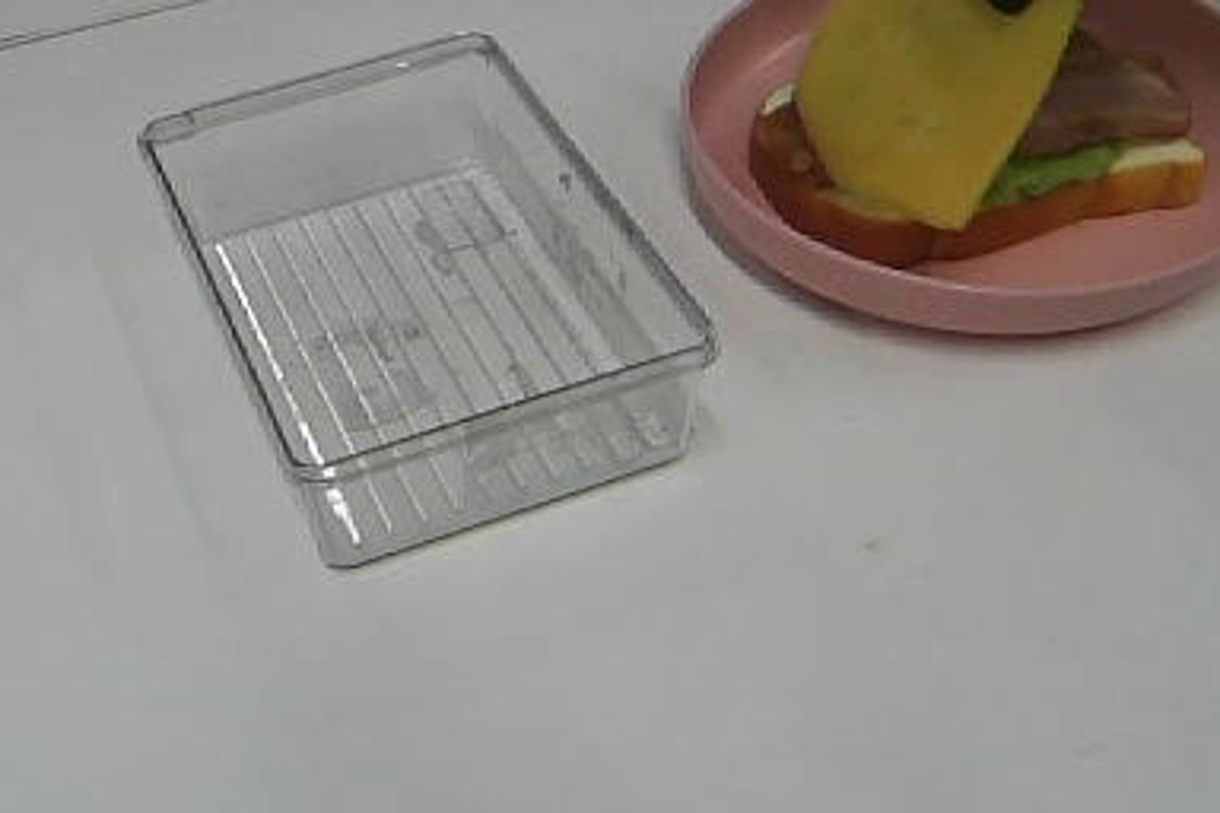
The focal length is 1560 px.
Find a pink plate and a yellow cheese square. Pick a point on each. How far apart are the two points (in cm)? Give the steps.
Pink plate: pixel (1123, 268), depth ≈ 53.1 cm
Yellow cheese square: pixel (916, 87), depth ≈ 50.7 cm
Difference across the image ≈ 9.3 cm
Depth difference = 53.1 − 50.7 = 2.4 cm
Straight-line distance = √(difference across the image² + depth difference²) = √(9.3² + 2.4²) = 9.6 cm
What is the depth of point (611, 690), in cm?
43.7
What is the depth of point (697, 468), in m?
0.491
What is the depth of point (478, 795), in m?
0.417
